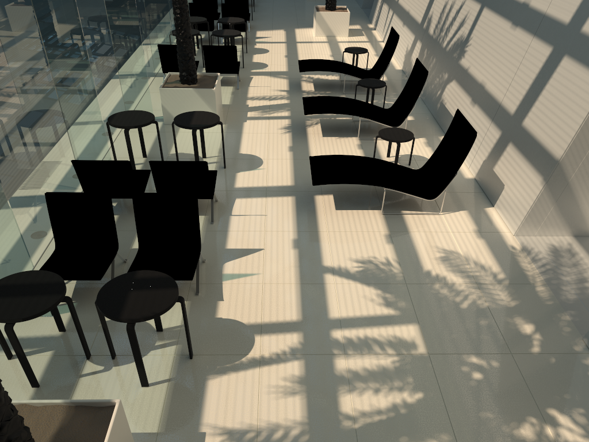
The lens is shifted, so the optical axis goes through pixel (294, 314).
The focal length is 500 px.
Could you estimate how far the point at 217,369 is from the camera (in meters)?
4.69

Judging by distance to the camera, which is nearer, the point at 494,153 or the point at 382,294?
the point at 382,294

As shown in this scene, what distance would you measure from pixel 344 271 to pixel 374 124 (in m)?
4.92

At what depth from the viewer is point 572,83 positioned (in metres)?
5.92

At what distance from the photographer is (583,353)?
4.96 metres

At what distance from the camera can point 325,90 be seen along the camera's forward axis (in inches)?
438

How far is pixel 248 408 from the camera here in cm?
435

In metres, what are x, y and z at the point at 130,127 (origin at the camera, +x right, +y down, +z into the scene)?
(-2.36, -2.69, 7.22)

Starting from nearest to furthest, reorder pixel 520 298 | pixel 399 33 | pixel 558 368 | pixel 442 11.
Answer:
pixel 558 368, pixel 520 298, pixel 442 11, pixel 399 33

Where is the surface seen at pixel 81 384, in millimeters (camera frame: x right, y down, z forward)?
(-1918, 633, 4514)

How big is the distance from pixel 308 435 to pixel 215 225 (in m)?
3.53

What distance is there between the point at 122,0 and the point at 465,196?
21.0ft

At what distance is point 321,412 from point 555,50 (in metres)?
5.58

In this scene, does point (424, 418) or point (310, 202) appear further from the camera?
point (310, 202)

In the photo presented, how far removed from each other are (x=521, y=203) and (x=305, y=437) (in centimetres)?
447

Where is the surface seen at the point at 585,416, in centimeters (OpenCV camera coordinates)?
(253, 89, 436)

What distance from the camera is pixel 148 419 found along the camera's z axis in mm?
4239

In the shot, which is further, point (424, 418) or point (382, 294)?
point (382, 294)

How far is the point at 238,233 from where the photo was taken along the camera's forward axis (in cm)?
650

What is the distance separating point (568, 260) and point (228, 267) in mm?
4158

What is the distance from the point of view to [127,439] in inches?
147

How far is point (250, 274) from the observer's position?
5842 mm

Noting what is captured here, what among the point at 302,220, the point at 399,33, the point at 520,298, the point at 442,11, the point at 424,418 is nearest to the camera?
the point at 424,418
